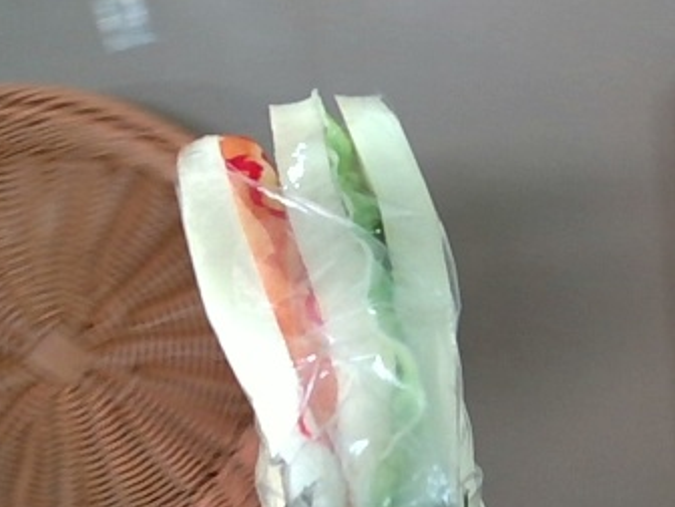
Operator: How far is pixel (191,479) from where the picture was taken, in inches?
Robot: Roughly 18.4 inches.
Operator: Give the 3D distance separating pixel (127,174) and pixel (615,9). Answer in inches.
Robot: Just about 11.1 inches.
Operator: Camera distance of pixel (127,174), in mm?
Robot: Pixel (127,174) sits about 431 millimetres away.
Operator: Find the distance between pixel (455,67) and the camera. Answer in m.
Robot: 0.424 metres, roughly.
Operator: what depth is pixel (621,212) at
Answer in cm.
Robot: It's 43.7 centimetres away.
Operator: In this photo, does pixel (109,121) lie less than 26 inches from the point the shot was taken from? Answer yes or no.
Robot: Yes.
